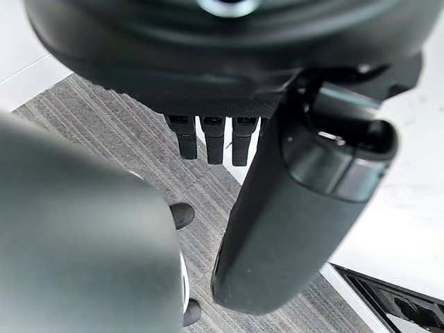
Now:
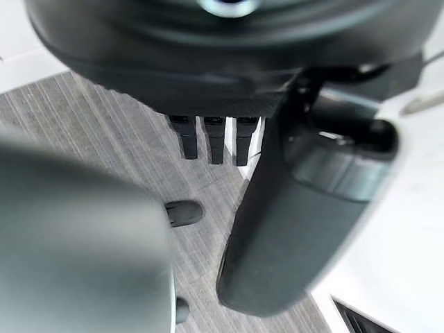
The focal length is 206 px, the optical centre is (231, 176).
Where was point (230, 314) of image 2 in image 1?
hidden
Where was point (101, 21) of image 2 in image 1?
on the gripper
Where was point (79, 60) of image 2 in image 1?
on the gripper
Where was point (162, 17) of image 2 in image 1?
on the gripper
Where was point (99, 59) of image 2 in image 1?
on the gripper
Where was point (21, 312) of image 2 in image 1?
out of view
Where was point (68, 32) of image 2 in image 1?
on the gripper
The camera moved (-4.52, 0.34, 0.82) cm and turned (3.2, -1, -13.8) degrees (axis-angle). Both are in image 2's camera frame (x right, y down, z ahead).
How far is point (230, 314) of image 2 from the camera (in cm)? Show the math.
In image 1: hidden, so can't triangulate
Depth by eye ≈ 58.3 cm
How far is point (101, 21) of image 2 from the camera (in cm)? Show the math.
In image 1: it moves with the camera, so can't triangulate
Depth by eye ≈ 4.2 cm
